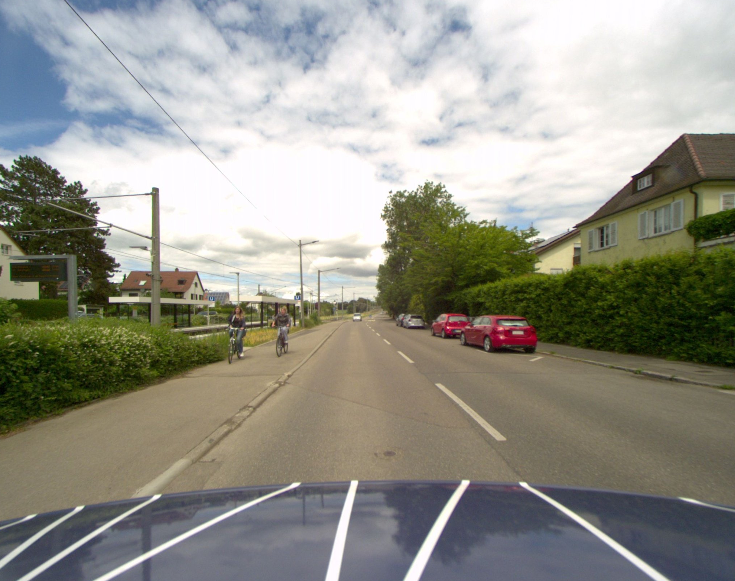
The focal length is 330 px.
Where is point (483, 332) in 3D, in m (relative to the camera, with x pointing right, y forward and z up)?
(4.52, 12.99, -1.71)

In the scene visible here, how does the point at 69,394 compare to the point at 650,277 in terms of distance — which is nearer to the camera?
the point at 69,394

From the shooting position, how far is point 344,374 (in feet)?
29.0

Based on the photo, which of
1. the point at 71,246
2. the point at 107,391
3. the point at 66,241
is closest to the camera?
the point at 107,391

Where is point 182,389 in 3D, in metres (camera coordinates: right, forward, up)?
(-4.24, 7.18, -2.27)

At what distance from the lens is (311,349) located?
14.2 metres

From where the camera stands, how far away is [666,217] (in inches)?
724

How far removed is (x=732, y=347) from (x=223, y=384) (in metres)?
12.5

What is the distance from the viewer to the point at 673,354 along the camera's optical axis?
958 centimetres

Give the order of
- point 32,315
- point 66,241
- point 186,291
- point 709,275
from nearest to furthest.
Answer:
1. point 709,275
2. point 32,315
3. point 66,241
4. point 186,291

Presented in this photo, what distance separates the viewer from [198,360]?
931cm

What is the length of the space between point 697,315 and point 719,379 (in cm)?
198

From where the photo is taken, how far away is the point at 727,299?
8197 mm

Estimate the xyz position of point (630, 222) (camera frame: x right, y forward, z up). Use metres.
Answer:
(15.43, 20.44, 3.88)

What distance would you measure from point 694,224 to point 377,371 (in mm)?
17793

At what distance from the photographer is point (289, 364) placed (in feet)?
34.5

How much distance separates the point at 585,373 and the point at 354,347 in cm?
953

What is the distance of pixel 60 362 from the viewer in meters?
5.05

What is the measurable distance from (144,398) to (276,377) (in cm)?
291

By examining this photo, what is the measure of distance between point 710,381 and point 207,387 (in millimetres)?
11411

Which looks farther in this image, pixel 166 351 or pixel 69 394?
pixel 166 351

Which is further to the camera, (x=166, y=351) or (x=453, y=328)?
(x=453, y=328)

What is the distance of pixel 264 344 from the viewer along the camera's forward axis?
660 inches
